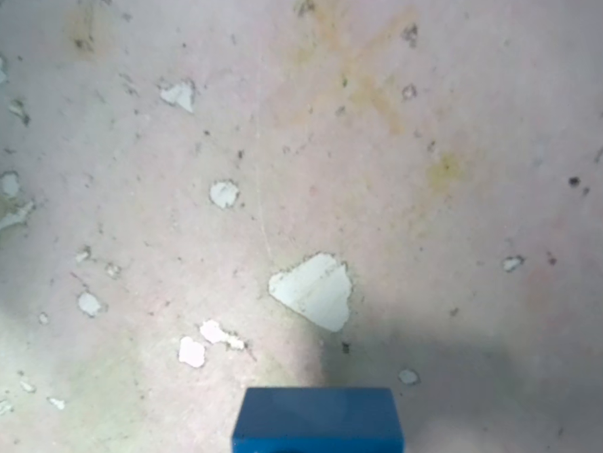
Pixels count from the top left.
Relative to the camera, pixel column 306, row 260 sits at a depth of 116 mm.
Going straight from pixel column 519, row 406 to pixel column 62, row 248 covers 127 mm.
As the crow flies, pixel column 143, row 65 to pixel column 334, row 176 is 53 mm.
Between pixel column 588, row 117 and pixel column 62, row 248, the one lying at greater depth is pixel column 62, row 248.
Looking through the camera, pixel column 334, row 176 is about 113 mm away.
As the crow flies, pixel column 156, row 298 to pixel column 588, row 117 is 111 mm.
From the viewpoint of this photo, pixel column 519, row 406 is 112 mm away.
